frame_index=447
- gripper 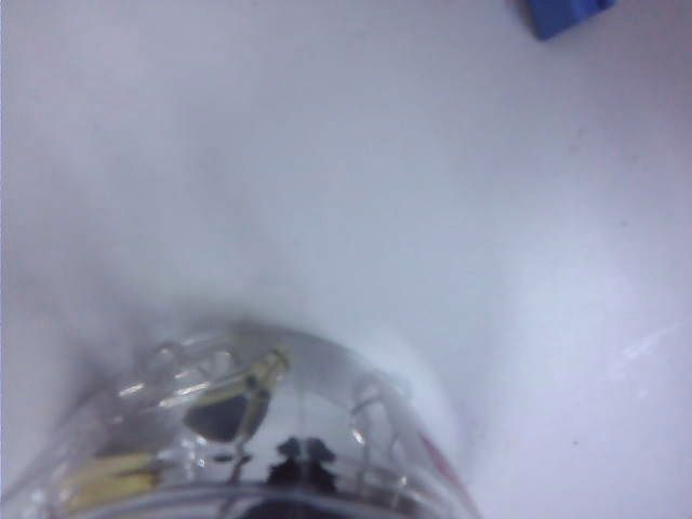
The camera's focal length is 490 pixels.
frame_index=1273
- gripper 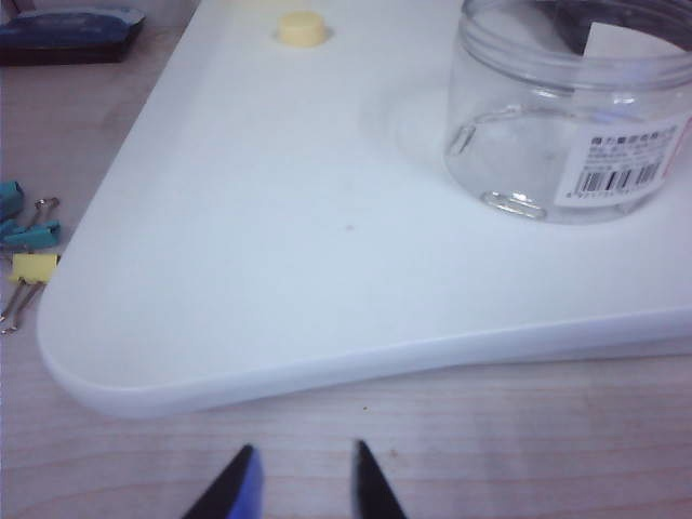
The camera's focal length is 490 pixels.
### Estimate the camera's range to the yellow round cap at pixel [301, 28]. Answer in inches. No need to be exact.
13 inches.

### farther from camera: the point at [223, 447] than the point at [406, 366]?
Yes.

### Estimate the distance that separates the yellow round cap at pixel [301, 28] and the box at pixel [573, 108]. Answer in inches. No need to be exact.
9 inches.

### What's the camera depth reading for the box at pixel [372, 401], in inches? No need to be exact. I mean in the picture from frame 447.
5 inches.

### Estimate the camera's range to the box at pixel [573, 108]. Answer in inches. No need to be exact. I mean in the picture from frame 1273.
7 inches.

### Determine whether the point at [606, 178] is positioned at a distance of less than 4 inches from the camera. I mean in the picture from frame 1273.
No.

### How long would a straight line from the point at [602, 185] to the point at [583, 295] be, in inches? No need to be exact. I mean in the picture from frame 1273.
2 inches.

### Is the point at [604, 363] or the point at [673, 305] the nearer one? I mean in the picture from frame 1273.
The point at [673, 305].

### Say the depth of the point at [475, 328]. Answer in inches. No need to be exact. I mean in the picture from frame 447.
5 inches.

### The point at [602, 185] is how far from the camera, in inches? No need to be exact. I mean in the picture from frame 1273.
7 inches.

